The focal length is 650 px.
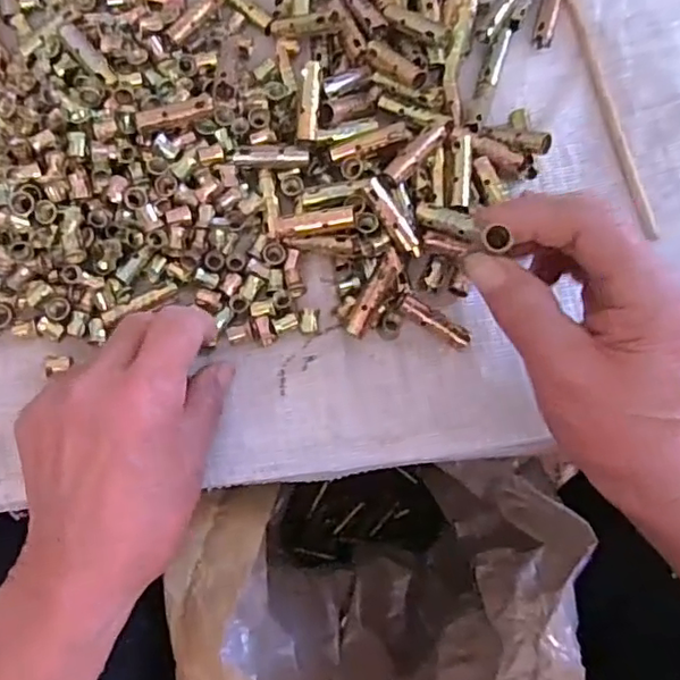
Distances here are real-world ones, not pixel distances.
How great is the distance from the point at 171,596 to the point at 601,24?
15.90 inches

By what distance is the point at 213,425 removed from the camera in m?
0.301

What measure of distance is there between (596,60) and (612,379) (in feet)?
0.753

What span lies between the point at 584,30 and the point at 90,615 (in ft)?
1.333

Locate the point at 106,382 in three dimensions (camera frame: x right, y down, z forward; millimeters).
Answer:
(-95, 17, 256)

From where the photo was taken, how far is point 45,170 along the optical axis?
0.321 metres

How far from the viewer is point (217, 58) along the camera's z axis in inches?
13.72

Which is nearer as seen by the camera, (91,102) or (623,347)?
(623,347)

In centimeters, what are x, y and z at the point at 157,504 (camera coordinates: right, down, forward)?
(-7.4, 6.6, 25.7)

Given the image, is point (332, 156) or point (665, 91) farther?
point (665, 91)

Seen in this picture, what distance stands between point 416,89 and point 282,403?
0.624 feet

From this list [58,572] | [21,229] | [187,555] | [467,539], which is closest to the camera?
[58,572]

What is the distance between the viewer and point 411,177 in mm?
344

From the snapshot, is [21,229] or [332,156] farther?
[332,156]

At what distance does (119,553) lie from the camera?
0.250m

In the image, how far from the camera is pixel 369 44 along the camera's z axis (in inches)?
14.24

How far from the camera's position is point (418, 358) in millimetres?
337

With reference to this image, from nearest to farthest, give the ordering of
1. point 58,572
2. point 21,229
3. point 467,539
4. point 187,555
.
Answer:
1. point 58,572
2. point 21,229
3. point 187,555
4. point 467,539

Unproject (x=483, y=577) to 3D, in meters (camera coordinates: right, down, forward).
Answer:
(0.091, 0.153, 0.432)

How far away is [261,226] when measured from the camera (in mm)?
343

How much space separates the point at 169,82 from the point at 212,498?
9.25 inches

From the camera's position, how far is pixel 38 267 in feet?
1.037

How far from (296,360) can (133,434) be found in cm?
10.0
